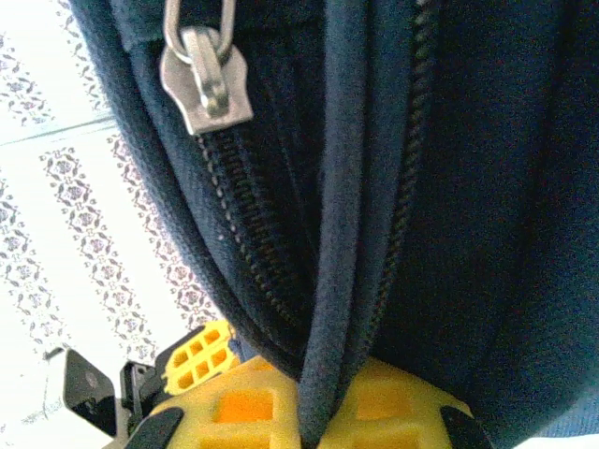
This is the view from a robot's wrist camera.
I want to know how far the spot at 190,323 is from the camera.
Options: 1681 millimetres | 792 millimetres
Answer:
792 millimetres
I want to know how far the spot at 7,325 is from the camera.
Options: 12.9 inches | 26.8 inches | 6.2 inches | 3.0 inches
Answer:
26.8 inches
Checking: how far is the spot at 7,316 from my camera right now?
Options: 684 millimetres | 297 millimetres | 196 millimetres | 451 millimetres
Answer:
684 millimetres
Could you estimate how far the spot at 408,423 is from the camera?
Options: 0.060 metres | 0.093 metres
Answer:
0.060 metres
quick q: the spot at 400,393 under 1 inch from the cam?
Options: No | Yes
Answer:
No
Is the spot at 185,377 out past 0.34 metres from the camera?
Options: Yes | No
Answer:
No
